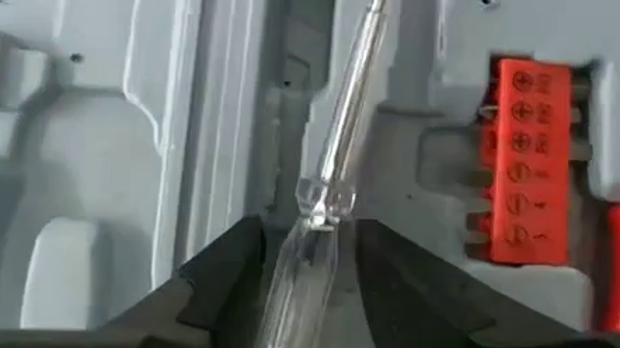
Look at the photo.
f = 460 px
[request] Which has the larger depth value, the open grey-blue tool case @ (56, 112) or the spot at pixel (147, 313)? Answer in a sentence.
[reply] The open grey-blue tool case @ (56, 112) sits farther back.
[request] Say how far the open grey-blue tool case @ (56, 112) is from the red bit holder @ (525, 169). I need it in mm. No need to be exact. Answer in a sentence.
[reply] They're about 119 mm apart.
[request] Any idea how far the spot at pixel (400, 291) is from the spot at pixel (493, 163) (mm)? No need to be exact. Answer in a sentence.
[reply] It comes to 44 mm.
[request] whats closer to the camera the red bit holder @ (525, 169) or the spot at pixel (400, 291)
Tell me briefly.
[reply] The spot at pixel (400, 291), by the look of it.
[request] How far off is the spot at pixel (493, 163) from whoever took this picture (mm)? No need to be exact. Answer in a sentence.
[reply] I'd estimate 108 mm.
[request] distance camera the spot at pixel (49, 319)
I need it in mm. No need to be exact. Tell me briefly.
[reply] Roughly 106 mm from the viewpoint.
